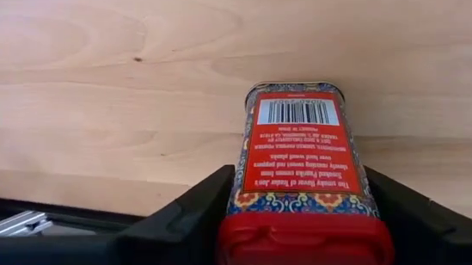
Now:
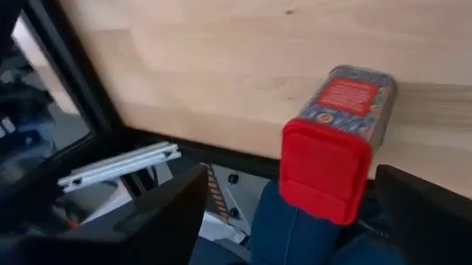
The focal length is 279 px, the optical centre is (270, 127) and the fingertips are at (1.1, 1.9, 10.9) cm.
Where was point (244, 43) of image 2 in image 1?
[95, 95]
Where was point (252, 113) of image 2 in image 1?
[124, 172]
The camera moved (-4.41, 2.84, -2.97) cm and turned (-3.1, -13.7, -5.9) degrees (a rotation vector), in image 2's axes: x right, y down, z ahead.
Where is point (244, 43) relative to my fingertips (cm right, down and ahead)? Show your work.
Same point in image 1: (95, 95)
Lens distortion: small
Without the rotation = (95, 95) rotated by (3.1, 13.7, 5.9) degrees = (180, 71)
Shift in x = 180 - 244 = -64 px
Pixels from centre = 180 - 270 = -90 px
Depth = (focal length * move right - pixels from centre * move ahead) / shift = (279 * (-4.41) - (-90) * (-2.97)) / (-64) = (-1230.39 - 267.3) / (-64) = -1497.69 / (-64) = 23.4 cm
Right of the camera = (x - centre x) * depth / focal length = (244 - 270) * 23.4 / 279 = -2.2 cm
Down from the camera = (y - centre y) * depth / focal length = (43 - 127) * 23.4 / 279 = -7.0 cm
Offset = (right, down, depth) - fingertips = (-2.2, -7.0, 23.4) - (1.1, 1.9, 10.9) = (-3.3, -8.9, 12.5) cm
If I closed now, would that point be between the fingertips? no
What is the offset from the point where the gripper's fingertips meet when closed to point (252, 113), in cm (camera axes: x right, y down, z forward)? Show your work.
Same point in image 1: (124, 172)
Lens distortion: small
Without the rotation = (124, 172) rotated by (3.1, 13.7, 5.9) degrees = (199, 143)
Shift in x = 199 - 252 = -53 px
Pixels from centre = 199 - 270 = -71 px
Depth = (focal length * move right - pixels from centre * move ahead) / shift = (279 * (-4.41) - (-71) * (-2.97)) / (-53) = (-1230.39 - 210.87) / (-53) = -1441.26 / (-53) = 27.2 cm
Right of the camera = (x - centre x) * depth / focal length = (252 - 270) * 27.2 / 279 = -1.8 cm
Down from the camera = (y - centre y) * depth / focal length = (113 - 127) * 27.2 / 279 = -1.4 cm
Offset = (right, down, depth) - fingertips = (-1.8, -1.4, 27.2) - (1.1, 1.9, 10.9) = (-2.9, -3.3, 16.3) cm
If I closed now, would that point be between the fingertips? no
